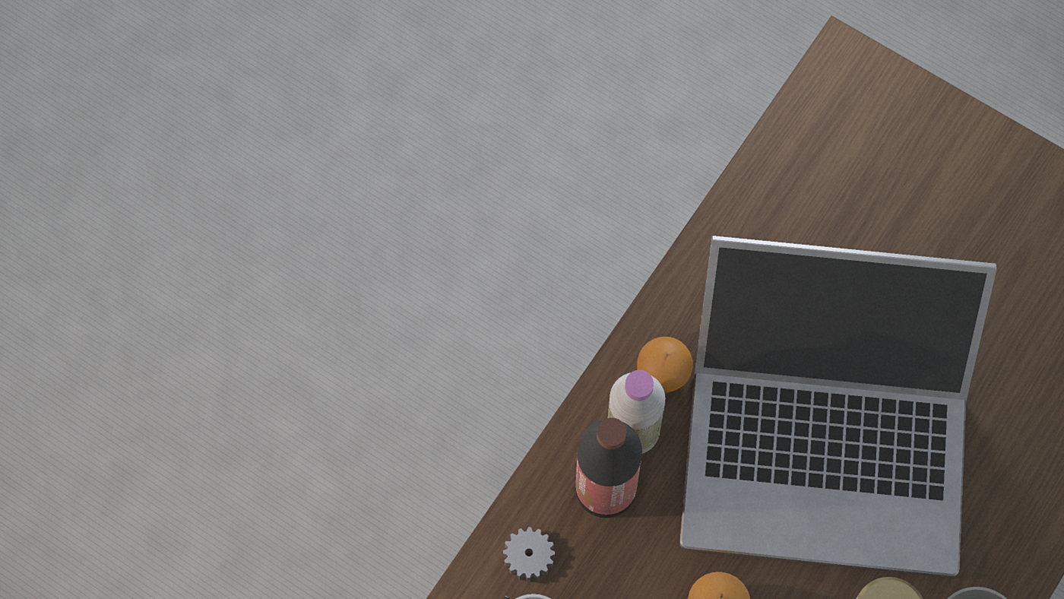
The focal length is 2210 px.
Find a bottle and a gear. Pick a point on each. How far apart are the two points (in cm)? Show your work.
Bottle: pixel (638, 405), depth ≈ 233.5 cm
Gear: pixel (526, 562), depth ≈ 240.1 cm
Offset across the image ≈ 21.1 cm
Depth offset = 240.1 − 233.5 = 6.6 cm
Total distance = √(offset across the image² + depth offset²) = √(21.1² + 6.6²) = 22.1 cm
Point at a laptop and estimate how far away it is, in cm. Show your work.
Position in the image: (832, 406)
Opposite edges: (820, 563), (852, 249)
Span in the image = √((852 − 820)² + (563 − 249)²) = 316 px
Real span ≈ 34.5 cm
Depth = focal length × real span / span in the image = 2210 × 34.5 / 316 = 241.3 cm
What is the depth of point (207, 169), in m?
3.29
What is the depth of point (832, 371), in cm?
246.1
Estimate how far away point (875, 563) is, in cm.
240.4
